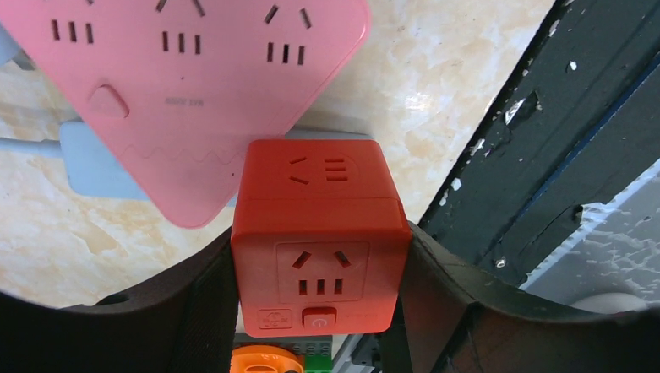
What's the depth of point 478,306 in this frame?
73 mm
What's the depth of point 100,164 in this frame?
192 mm
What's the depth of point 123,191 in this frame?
200 mm
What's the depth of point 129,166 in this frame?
163 mm
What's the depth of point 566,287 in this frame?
339 mm
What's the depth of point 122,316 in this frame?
52 mm
